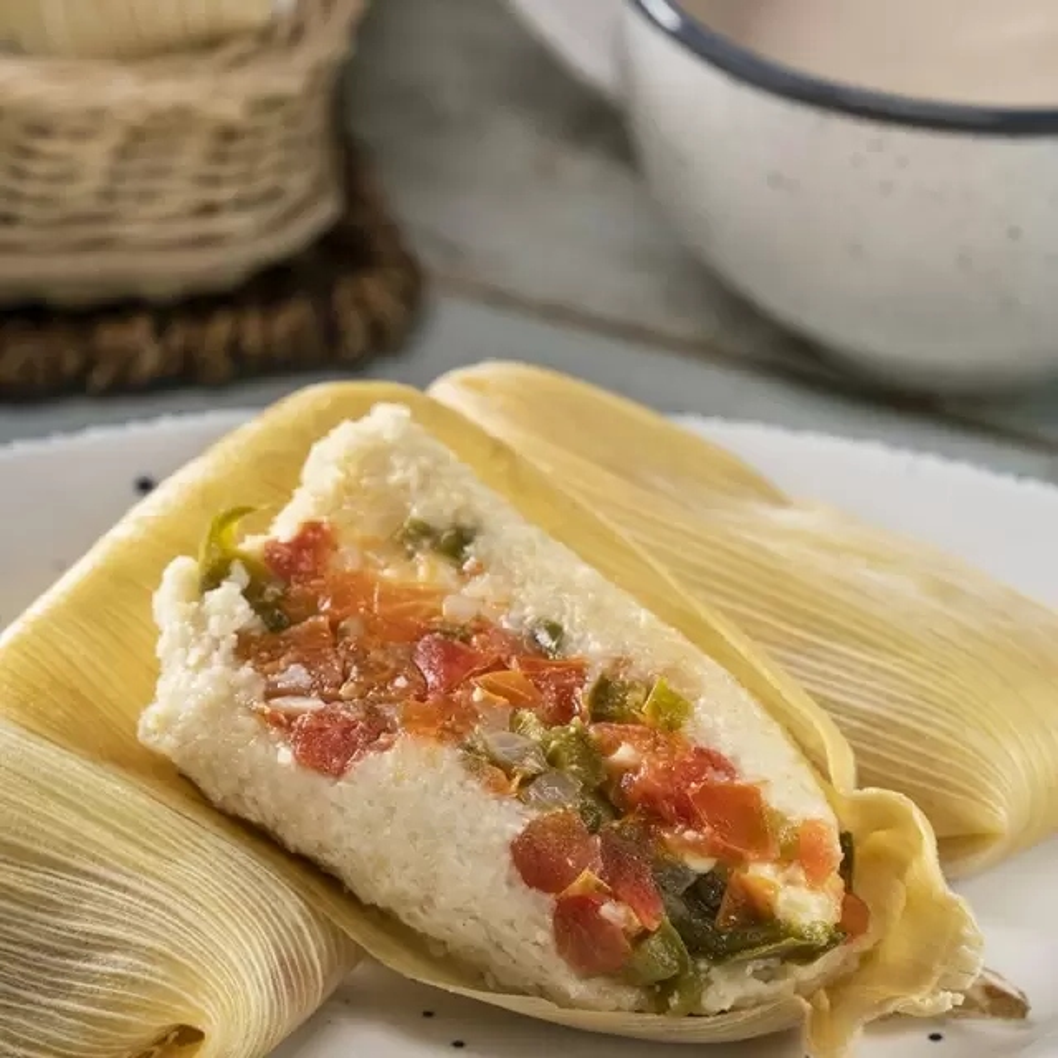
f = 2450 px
The span of the steamed masa @ (498, 743) from edge to edge is 5.4 centimetres.
The actual distance between the white masa dough @ (424, 782) and the chopped tomato piece @ (336, 739) is close to 1.4 centimetres.
The true width of the white masa dough @ (424, 782) is 5.4 centimetres.
